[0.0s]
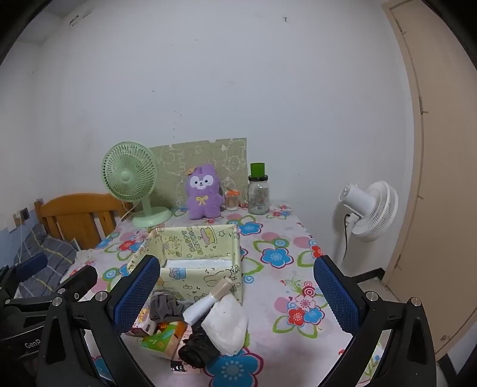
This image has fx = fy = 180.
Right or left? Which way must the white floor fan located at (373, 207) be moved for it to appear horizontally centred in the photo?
left

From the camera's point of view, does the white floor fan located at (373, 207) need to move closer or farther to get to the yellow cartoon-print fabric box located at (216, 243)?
closer

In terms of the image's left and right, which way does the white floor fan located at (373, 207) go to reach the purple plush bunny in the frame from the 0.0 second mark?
left

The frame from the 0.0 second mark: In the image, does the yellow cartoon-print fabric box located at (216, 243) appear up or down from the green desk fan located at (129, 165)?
down

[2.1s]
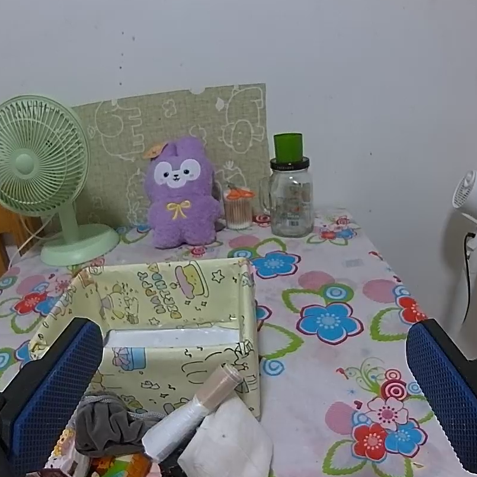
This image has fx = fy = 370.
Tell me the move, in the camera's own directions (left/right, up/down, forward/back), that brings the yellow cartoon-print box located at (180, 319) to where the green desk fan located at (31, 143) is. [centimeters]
left 27.1, up 23.7, forward 9.5

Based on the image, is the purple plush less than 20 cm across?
yes

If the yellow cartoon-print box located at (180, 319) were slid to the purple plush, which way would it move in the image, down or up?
up

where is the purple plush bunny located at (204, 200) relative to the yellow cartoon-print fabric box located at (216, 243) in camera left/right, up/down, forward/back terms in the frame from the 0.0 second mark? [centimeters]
left 7.0, up 10.1, forward 25.0

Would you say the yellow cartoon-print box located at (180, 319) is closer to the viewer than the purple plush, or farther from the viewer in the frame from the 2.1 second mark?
closer

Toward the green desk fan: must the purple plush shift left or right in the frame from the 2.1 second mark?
left

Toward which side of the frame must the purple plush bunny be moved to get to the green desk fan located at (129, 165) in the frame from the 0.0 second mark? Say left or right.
left

